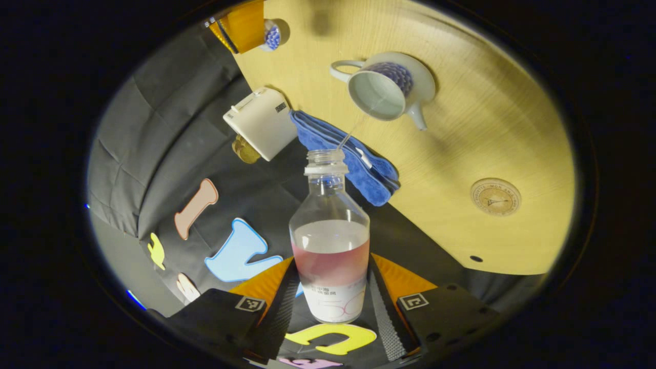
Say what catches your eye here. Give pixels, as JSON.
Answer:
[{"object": "water bottle", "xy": [330, 241]}, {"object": "teapot lid", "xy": [271, 36]}]

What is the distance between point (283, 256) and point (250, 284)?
43.4 cm

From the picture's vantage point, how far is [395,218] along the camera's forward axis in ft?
1.665

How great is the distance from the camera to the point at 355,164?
1.282 feet

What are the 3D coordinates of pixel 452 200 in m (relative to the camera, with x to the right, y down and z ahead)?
(0.261, 0.033, 0.273)

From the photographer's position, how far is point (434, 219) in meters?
0.385

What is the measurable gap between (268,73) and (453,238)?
2.477 feet

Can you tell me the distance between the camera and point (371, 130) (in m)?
0.290

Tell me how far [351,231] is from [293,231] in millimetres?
40

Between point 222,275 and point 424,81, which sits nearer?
point 424,81

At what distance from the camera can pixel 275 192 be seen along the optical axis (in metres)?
0.525

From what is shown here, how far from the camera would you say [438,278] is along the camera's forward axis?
43.3 centimetres

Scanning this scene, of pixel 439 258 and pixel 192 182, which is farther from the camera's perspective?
pixel 192 182

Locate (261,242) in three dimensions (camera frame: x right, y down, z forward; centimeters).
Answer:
(-22.1, 20.8, 47.8)

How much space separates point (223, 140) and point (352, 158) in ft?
1.898

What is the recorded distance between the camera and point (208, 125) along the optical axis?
1.790ft

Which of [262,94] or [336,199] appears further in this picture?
[262,94]

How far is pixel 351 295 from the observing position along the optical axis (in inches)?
4.10
